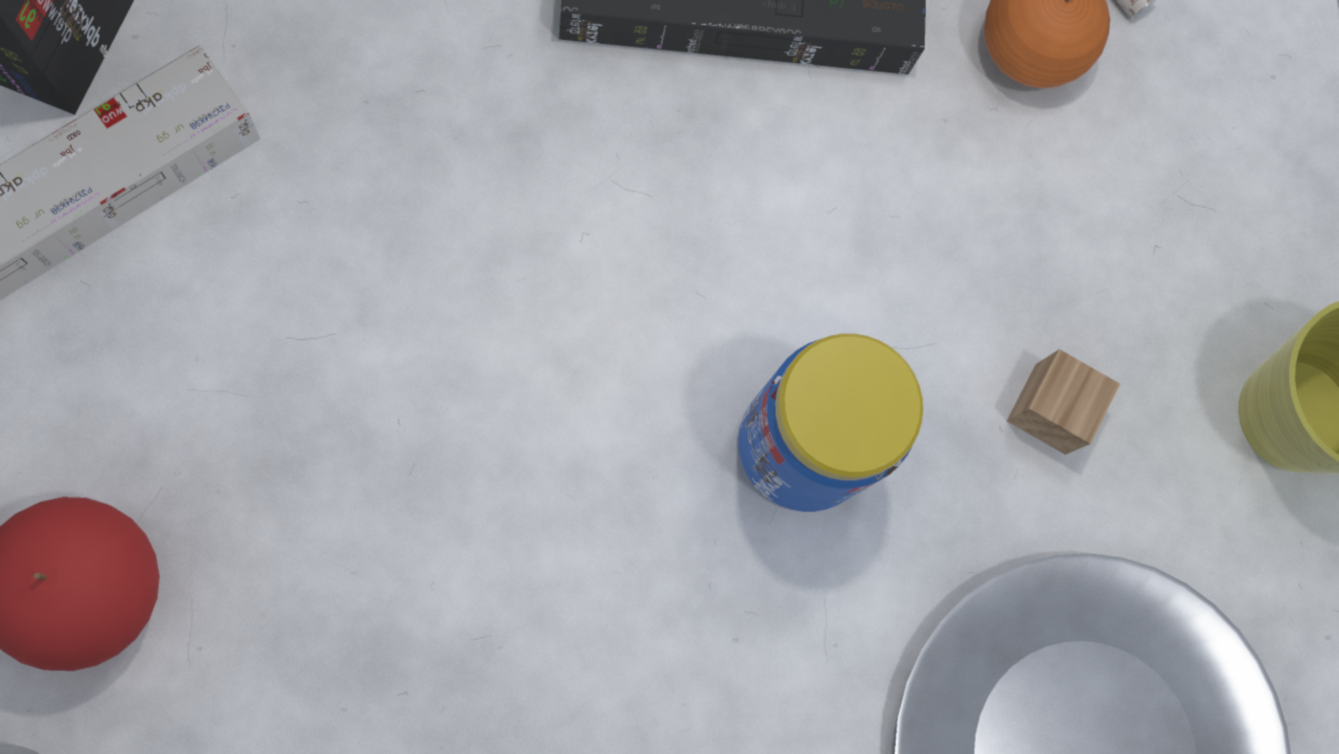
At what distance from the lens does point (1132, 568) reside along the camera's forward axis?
758mm

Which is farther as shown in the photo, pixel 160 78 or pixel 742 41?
pixel 742 41

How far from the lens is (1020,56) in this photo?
78.4cm

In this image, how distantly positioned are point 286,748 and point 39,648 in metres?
0.126

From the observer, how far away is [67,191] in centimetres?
72.3

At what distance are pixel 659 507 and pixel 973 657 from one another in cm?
17.4

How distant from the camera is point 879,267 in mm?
796

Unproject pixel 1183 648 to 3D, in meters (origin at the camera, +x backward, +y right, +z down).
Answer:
(-0.758, 0.262, 0.138)

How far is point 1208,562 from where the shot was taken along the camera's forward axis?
780mm

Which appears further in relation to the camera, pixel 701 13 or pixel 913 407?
pixel 701 13

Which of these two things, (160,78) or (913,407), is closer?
(913,407)

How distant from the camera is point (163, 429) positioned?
740 millimetres

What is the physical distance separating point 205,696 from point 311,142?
0.935 feet

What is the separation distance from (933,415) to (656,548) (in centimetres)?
16.2

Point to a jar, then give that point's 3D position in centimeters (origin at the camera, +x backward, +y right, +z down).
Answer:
[830, 422], at (-65.7, 7.1, 2.0)

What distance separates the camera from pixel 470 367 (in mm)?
762

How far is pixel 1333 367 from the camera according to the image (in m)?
0.797

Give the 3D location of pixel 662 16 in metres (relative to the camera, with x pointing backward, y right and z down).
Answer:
(-0.775, -0.004, -0.187)
